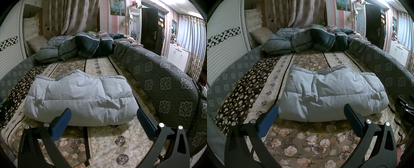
Question: Looking at this photo, is the bed @ [305, 142] or point [324, 33] farther from where the picture was taken?
Answer: point [324, 33]

Question: Judging by depth only, is point [242, 70] nearer to the viewer than point [339, 117]? Reply YES or NO.
Answer: NO.

Question: What is the depth value of point [344, 67]? Use meters. Leave out the unit.
Answer: 0.359

Question: Need depth of point [278, 48] from the camera. Use meters. Leave out the unit.
Answer: 1.061

Question: Is point [314, 35] more than 0.7m from where the picture was taken? Reply YES or NO.
Answer: YES.

Question: Compute the depth of point [245, 57] in camera coordinates. Use meters. Leave out the unit.
Answer: 0.819

